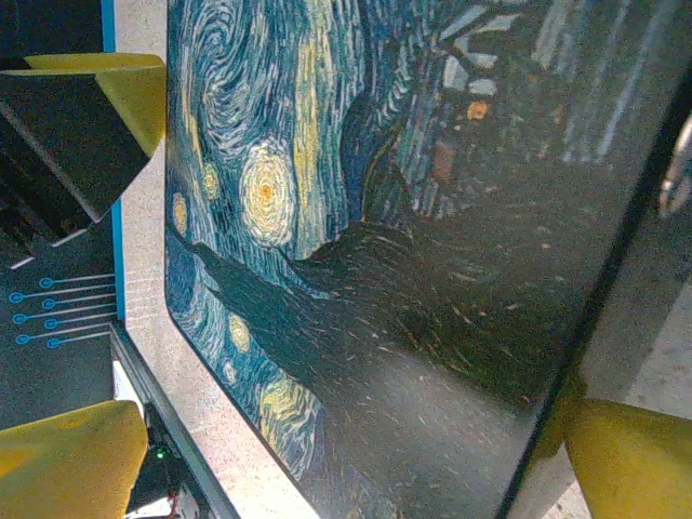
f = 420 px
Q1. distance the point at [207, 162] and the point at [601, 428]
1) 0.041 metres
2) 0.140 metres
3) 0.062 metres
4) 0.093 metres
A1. 2

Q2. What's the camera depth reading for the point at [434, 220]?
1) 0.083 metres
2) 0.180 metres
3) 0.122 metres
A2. 1

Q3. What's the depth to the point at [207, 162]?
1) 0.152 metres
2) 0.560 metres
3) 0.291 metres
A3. 1

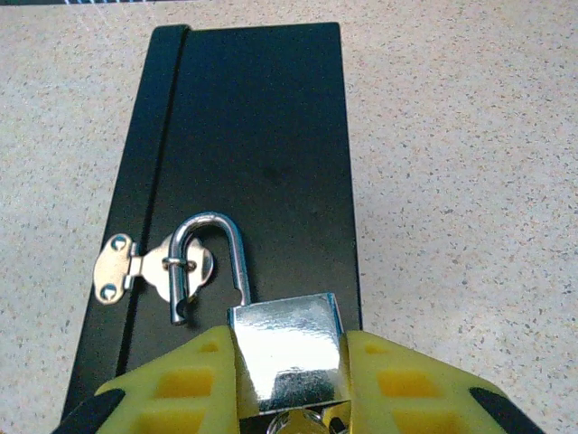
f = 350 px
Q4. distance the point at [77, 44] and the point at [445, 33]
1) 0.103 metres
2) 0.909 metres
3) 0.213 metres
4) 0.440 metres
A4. 4

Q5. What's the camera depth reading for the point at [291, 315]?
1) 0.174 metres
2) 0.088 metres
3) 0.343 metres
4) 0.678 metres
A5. 2

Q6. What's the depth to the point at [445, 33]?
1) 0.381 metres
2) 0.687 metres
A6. 1

